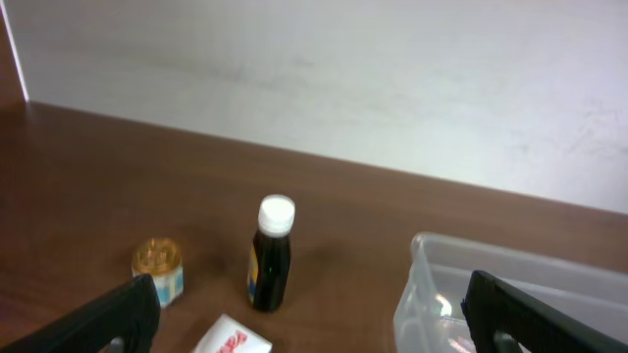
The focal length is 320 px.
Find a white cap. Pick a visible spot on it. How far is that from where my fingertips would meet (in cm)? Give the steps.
Where the fingertips would meet: pixel (312, 289), depth ~ 9.5 cm
White cap: pixel (276, 219), depth ~ 26.1 cm
Forward = object depth - fingertip depth = 26.1 - 9.5 = 16.6 cm
Right of the fingertips ~ -3.1 cm
Down from the fingertips ~ 0.1 cm
Total distance = sqrt(forward**2 + right**2 + down**2) = sqrt(16.6**2 + (-3.1)**2 + 0.1**2) = 16.9 cm
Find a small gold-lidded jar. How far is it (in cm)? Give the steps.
Pixel: (158, 261)
Opposite edges: (141, 244), (182, 289)
Apparent size = sqrt((182 - 141)**2 + (289 - 244)**2) = 61 px
Real size ~ 5.6 cm
Distance from the camera = focal length * real size / apparent size = 320 * 5.6 / 61 = 29.4 cm
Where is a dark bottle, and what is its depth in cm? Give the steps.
Pixel: (269, 265)
Opposite edges: (251, 251), (289, 254)
Apparent size = sqrt((289 - 251)**2 + (254 - 251)**2) = 38 px
Real size ~ 3.4 cm
Distance from the camera = focal length * real size / apparent size = 320 * 3.4 / 38 = 28.6 cm
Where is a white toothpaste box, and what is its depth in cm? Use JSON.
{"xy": [221, 333], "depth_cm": 24.9}
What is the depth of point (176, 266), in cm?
27.9
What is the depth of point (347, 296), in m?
0.343
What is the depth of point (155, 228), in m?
0.377
